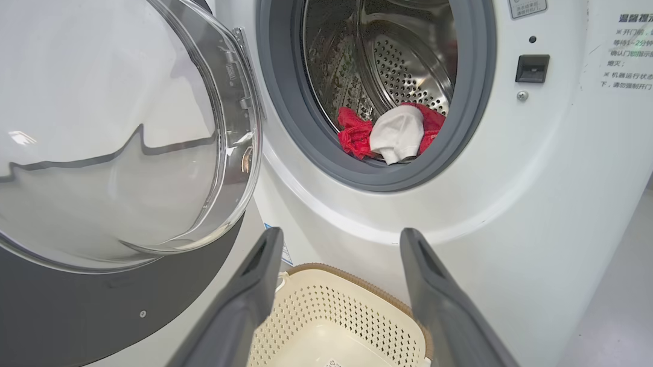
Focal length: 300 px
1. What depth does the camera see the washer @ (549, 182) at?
The camera is 249 mm from the washer @ (549, 182).
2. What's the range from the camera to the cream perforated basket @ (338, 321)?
Approximately 556 mm.
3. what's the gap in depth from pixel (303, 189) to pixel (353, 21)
I'd say 185 mm.
